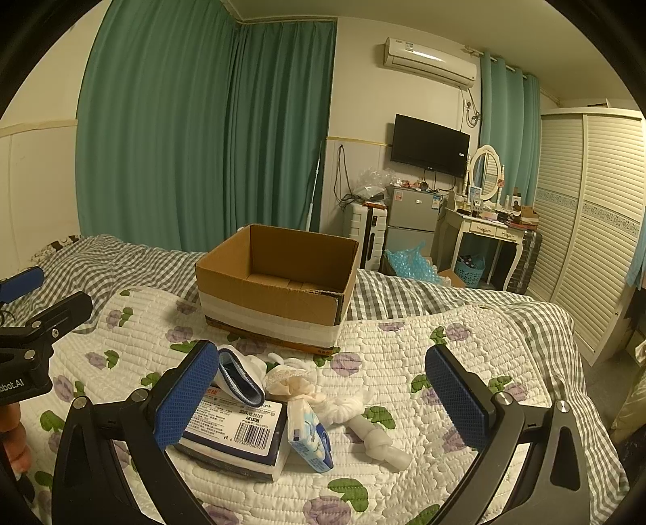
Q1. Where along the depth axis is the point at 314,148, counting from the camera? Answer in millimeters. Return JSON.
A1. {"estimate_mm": 1981}

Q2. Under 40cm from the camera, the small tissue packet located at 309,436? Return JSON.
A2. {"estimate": true}

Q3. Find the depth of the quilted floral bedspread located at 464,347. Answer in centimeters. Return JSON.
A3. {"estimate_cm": 32.7}

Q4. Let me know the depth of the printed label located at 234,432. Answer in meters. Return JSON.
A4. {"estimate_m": 0.180}

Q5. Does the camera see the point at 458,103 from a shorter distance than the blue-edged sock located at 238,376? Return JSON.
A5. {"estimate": false}

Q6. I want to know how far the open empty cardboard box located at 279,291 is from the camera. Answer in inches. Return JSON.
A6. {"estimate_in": 11.7}

